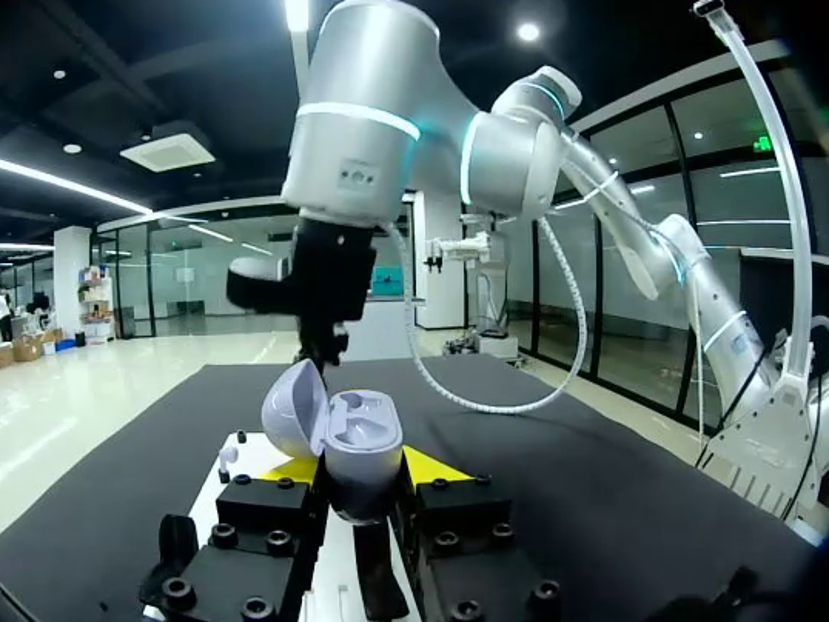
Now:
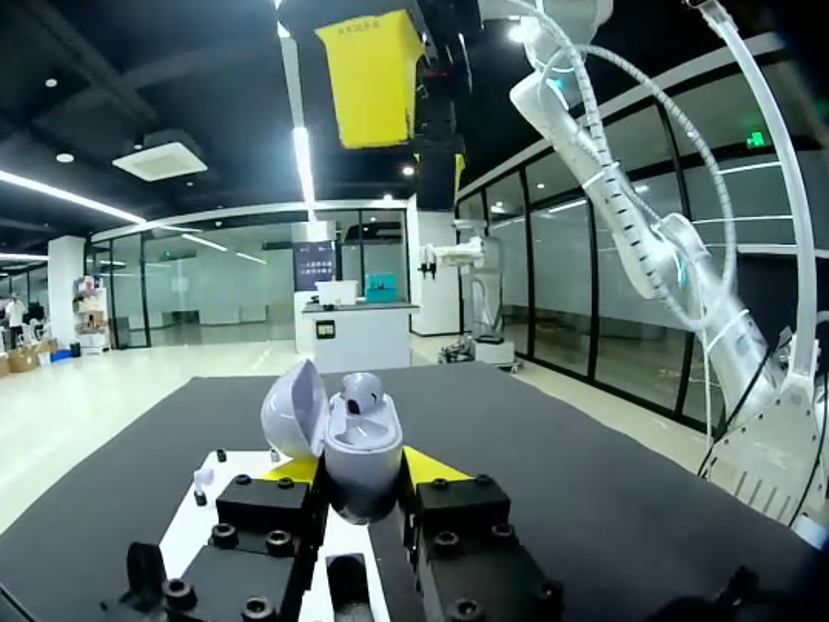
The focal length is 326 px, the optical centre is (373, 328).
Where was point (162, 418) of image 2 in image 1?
[176, 404]
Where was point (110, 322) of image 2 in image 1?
[115, 312]
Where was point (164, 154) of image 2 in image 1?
[171, 145]
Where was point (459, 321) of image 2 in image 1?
[464, 314]
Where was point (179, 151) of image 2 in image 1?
[187, 142]
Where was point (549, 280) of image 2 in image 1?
[554, 277]
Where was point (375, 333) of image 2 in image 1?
[379, 325]
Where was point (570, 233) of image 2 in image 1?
[576, 230]
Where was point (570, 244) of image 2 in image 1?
[576, 241]
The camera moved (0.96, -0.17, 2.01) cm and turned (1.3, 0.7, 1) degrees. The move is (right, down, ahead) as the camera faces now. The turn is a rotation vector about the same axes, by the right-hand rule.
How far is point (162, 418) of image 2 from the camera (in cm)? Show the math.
In image 1: (176, 404)
Lens distortion: too large to triangulate
Depth by eye ≈ 43.2 cm
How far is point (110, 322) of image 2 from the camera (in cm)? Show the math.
In image 1: (115, 312)
Lens distortion: too large to triangulate
Depth by eye ≈ 421.1 cm
